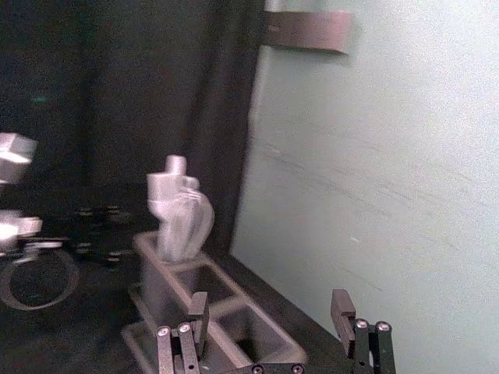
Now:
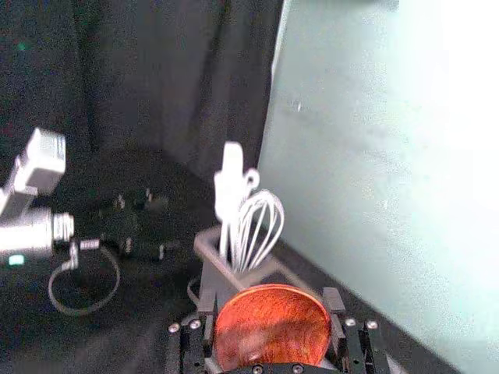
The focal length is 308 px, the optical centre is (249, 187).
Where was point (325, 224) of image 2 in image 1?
[302, 262]
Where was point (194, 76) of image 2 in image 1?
[181, 121]
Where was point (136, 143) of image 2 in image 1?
[125, 179]
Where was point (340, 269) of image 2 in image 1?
[317, 310]
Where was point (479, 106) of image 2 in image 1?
[424, 143]
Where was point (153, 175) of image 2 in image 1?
[133, 205]
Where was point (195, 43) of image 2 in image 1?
[182, 93]
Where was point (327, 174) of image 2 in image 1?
[301, 212]
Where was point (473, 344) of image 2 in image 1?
out of view
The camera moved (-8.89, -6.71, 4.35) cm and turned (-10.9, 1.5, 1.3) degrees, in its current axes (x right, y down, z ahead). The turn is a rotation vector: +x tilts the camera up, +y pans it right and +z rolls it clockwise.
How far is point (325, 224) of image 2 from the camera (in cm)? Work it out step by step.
In image 1: (302, 262)
Lens distortion: small
With the camera's turn undone = (302, 262) rotated by (10.9, -1.5, -1.3) degrees = (293, 201)
Parallax in x = 293 - 325 = -32 px
Pixels from centre = 293 - 249 = 44 px
Depth = (focal length * move right - pixels from centre * move ahead) / parallax = (308 * (-8.89) - 44 * 4.35) / (-32) = (-2738.12 - 191.4) / (-32) = -2929.52 / (-32) = 91.5 cm
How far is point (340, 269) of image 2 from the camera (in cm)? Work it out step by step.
In image 1: (317, 310)
Lens distortion: small
With the camera's turn undone = (317, 310) rotated by (10.9, -1.5, -1.3) degrees = (307, 244)
Parallax in x = 307 - 340 = -33 px
Pixels from centre = 307 - 249 = 58 px
Depth = (focal length * move right - pixels from centre * move ahead) / parallax = (308 * (-8.89) - 58 * 4.35) / (-33) = (-2738.12 - 252.3) / (-33) = -2990.42 / (-33) = 90.6 cm
